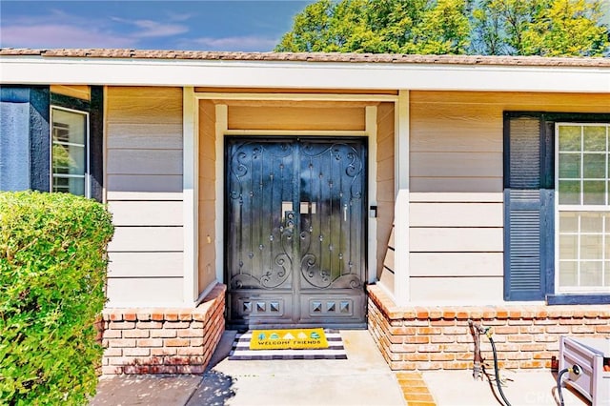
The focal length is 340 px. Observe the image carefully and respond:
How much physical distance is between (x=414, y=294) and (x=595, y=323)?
5.83 ft

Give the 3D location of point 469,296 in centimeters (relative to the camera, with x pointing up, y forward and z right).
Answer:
(-94, 346, 165)

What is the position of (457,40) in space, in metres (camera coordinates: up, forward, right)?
(7.14, 15.16, 6.73)

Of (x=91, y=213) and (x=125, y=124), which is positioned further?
(x=125, y=124)

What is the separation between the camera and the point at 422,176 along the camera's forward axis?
344 cm

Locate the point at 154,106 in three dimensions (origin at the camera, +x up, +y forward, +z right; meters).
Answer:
(0.95, 3.37, -1.47)

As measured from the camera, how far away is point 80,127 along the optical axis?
3.34m

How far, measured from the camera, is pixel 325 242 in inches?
176

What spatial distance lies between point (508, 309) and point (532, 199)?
111 centimetres

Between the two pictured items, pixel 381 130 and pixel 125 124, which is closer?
pixel 125 124

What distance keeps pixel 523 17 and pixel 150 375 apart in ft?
64.5

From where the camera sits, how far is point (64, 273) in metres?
1.93

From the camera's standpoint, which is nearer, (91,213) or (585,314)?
(91,213)

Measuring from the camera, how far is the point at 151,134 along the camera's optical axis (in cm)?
338

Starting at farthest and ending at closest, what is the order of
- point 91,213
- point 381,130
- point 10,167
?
point 381,130 > point 10,167 > point 91,213

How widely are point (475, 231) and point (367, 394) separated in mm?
1870

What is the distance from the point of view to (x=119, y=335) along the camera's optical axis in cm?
330

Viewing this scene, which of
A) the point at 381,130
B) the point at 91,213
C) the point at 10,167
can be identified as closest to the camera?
the point at 91,213

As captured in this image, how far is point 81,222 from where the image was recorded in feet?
6.90

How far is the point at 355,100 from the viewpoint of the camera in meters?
3.54

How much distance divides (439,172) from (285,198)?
189 cm

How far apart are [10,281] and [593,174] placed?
4791 millimetres

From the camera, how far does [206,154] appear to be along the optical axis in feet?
12.6
